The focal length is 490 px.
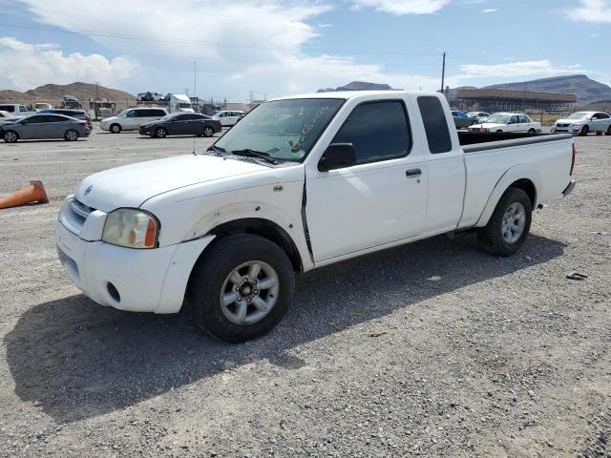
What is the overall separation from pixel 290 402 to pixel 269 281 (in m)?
1.01

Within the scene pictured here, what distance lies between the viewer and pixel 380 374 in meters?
3.33

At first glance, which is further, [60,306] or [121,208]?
[60,306]

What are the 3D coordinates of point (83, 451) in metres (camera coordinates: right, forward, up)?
(-1.18, 2.60, -1.18)

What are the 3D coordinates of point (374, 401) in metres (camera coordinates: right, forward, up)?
(0.43, 3.04, -1.06)

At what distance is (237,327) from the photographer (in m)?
3.64

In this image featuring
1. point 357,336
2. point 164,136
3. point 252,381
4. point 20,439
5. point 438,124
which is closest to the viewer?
point 20,439

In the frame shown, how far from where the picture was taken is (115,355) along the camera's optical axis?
141 inches

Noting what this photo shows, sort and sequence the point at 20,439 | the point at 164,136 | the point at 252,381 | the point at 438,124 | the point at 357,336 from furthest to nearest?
the point at 164,136
the point at 438,124
the point at 357,336
the point at 252,381
the point at 20,439

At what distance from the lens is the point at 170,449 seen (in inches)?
103

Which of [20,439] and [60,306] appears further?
[60,306]

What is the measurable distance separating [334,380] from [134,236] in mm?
1635

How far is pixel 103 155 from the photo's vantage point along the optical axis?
58.1 feet

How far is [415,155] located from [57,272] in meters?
3.90

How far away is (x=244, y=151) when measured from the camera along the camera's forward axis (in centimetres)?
438

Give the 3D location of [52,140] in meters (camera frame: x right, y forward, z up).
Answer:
(-13.08, 25.47, 4.57)

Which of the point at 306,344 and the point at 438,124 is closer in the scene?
the point at 306,344

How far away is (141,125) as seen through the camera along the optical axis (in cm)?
3153

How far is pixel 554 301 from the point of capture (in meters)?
4.55

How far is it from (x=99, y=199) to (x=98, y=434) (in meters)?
1.63

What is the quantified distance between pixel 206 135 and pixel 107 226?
92.7ft

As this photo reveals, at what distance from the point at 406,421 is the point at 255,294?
145 cm

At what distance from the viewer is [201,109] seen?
6469 centimetres
